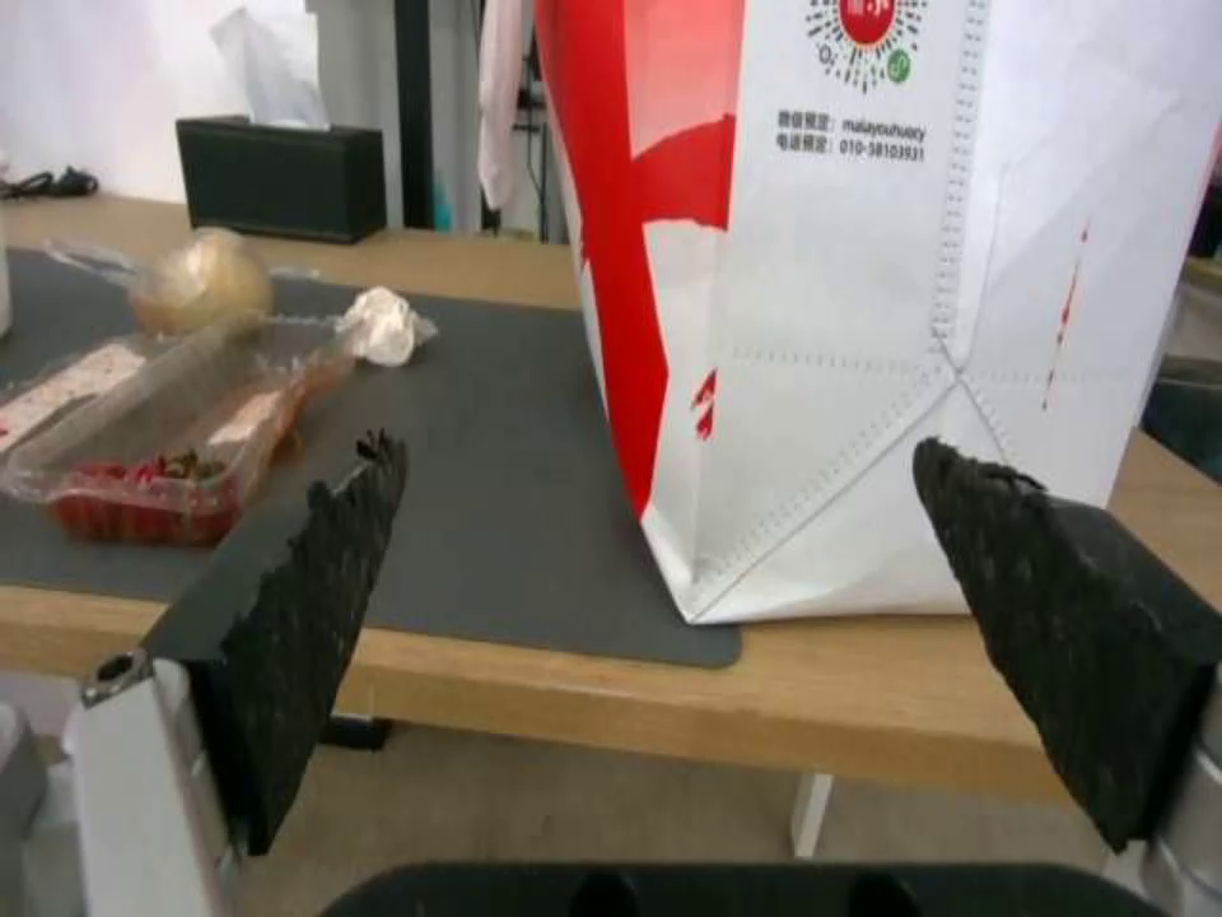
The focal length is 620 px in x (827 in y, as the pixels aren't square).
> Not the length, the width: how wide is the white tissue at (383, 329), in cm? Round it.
6cm
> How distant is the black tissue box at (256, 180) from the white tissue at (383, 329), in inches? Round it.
16in
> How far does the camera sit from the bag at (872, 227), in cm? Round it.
23cm
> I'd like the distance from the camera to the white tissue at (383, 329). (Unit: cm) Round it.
47cm
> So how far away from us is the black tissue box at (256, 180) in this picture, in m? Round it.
0.74m
